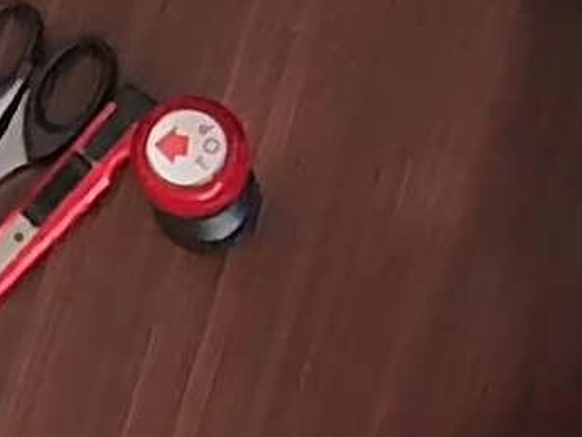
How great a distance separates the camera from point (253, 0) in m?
0.427

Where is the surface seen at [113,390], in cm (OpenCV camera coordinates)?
(-6.2, 6.0, 40.4)

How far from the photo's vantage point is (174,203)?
34.6 centimetres

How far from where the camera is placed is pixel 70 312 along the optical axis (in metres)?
0.405

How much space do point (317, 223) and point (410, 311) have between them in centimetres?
4.5

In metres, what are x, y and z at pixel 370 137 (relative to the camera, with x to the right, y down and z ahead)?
(0.028, -0.029, 0.418)

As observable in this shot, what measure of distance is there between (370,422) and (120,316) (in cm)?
9.5

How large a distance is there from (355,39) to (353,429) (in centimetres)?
14.0

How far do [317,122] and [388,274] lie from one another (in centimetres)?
5.9

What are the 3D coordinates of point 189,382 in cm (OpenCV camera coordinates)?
(-3.5, 5.7, 40.6)

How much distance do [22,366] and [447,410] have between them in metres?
0.151

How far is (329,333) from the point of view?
411 mm

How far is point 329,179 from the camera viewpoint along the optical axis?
412 millimetres

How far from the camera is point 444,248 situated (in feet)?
1.377

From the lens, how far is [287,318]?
0.410 meters

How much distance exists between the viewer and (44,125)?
418 millimetres

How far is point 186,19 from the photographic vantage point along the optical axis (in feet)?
1.399

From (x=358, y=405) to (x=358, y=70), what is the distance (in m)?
0.120
